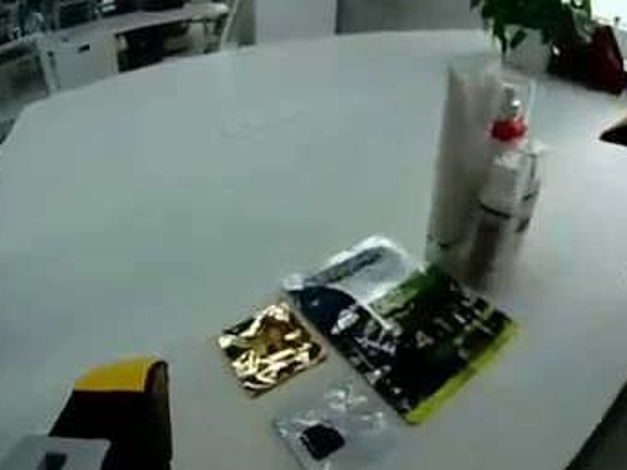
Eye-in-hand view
potted plant position in the image: [538, 24]
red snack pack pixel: Not in the image
can see the dark green-and-black pack: Yes
